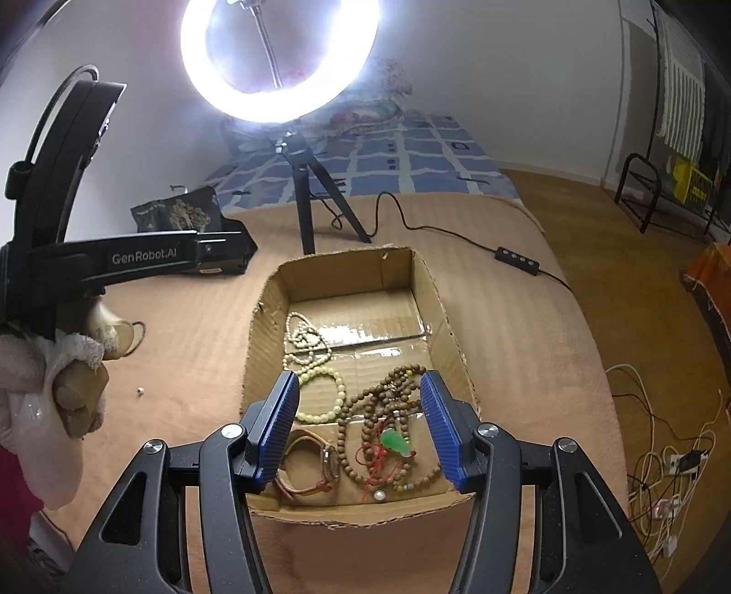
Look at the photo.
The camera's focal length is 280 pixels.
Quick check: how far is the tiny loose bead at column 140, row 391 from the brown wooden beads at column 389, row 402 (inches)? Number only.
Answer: 12.8
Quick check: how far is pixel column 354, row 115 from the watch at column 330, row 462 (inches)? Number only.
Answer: 43.1
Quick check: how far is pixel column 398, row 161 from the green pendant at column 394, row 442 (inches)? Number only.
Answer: 28.1
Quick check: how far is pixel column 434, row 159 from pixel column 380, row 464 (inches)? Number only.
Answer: 29.9
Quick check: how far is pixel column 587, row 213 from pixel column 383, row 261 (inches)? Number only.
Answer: 55.4
